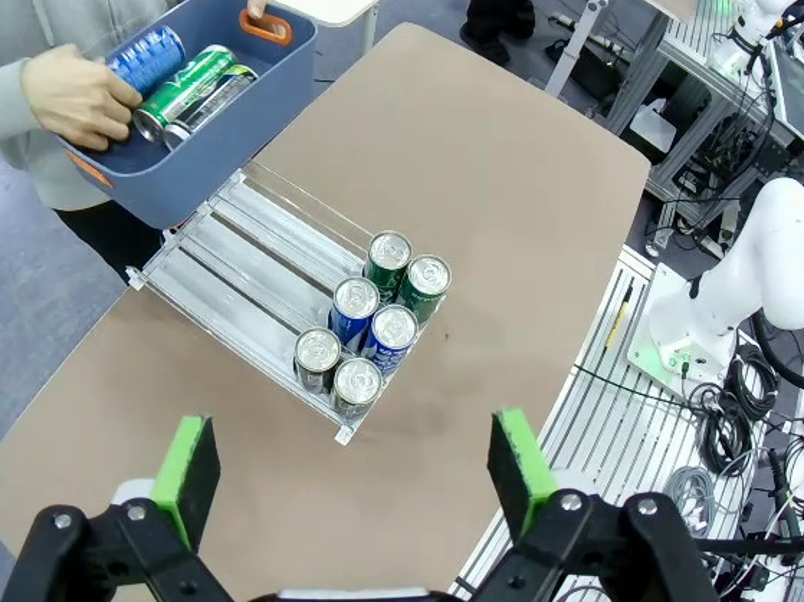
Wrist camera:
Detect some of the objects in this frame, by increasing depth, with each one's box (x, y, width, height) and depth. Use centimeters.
green soda can: [132, 45, 104, 99]; 54.0 cm
black and silver can: [331, 358, 52, 62]; 54.9 cm
black and silver can: [164, 65, 95, 86]; 55.6 cm
black and silver can: [293, 328, 48, 66]; 55.9 cm
green soda can: [397, 256, 55, 70]; 59.4 cm
green soda can: [362, 231, 49, 72]; 60.5 cm

